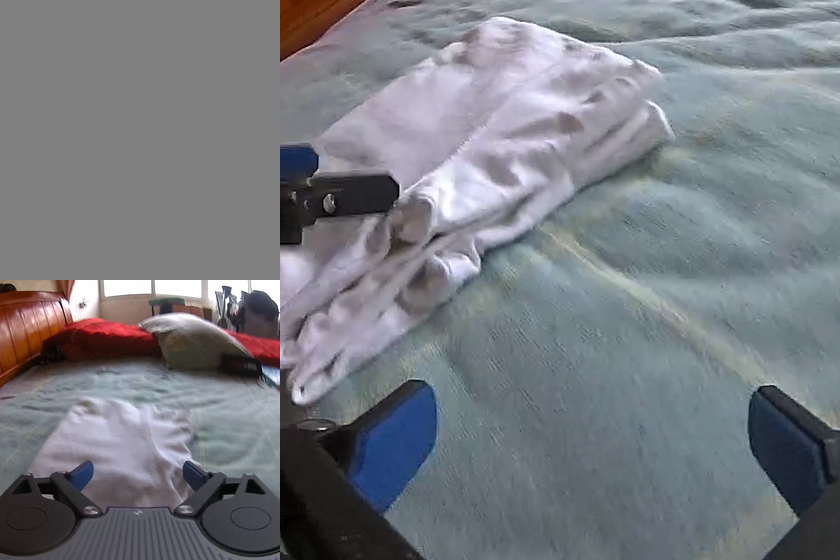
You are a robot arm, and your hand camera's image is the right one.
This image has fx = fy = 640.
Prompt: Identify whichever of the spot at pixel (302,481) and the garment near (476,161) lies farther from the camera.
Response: Looks like the garment near (476,161).

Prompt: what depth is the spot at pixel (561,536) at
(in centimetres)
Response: Close to 19.7 cm.

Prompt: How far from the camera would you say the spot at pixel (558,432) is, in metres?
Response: It's about 0.227 m away.

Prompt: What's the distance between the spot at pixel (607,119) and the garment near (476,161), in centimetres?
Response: Roughly 6.9 cm.

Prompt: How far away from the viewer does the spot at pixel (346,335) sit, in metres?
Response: It's about 0.293 m away.

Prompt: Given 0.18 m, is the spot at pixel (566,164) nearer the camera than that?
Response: Nope

